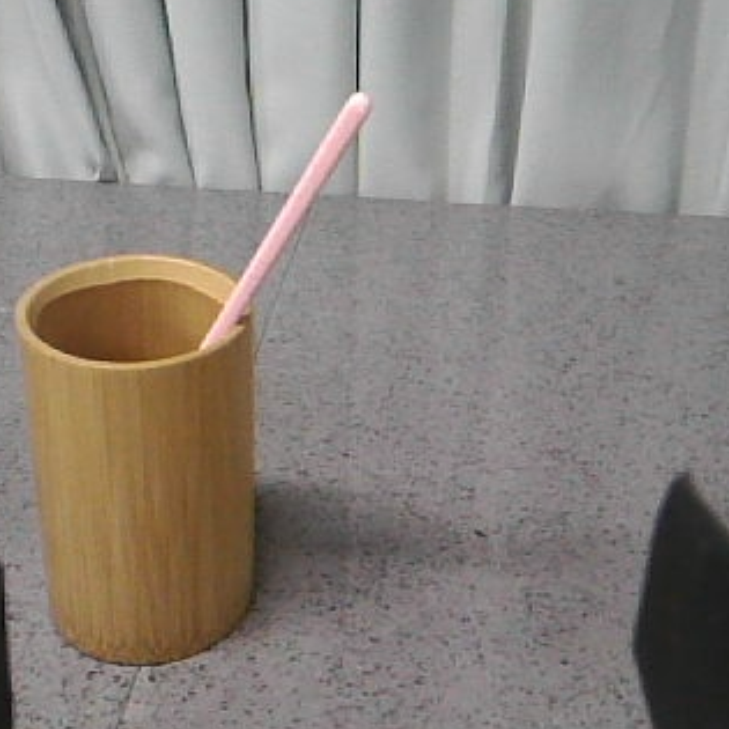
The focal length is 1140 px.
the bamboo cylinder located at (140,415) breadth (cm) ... 7.6
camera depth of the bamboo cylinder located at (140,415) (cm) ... 36.9
